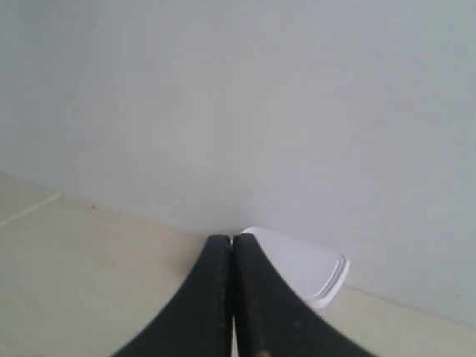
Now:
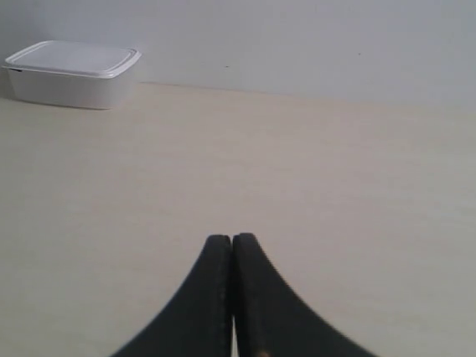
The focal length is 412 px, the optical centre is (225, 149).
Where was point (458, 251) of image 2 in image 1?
out of view
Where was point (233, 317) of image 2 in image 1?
on the gripper
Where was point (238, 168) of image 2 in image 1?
out of view
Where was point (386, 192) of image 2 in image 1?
out of view
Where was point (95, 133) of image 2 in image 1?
out of view
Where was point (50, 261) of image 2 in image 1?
out of view
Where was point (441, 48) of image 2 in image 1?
out of view
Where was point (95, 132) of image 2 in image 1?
out of view
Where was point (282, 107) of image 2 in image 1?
out of view
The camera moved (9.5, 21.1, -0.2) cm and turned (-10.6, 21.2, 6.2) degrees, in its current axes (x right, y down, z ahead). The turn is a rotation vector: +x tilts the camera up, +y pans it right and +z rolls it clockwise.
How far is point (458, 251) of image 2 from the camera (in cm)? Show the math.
Match in image 1: out of view, so can't triangulate
Estimated depth: about 39.6 cm
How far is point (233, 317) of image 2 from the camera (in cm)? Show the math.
Match in image 1: it moves with the camera, so can't triangulate
Estimated depth: about 10.6 cm
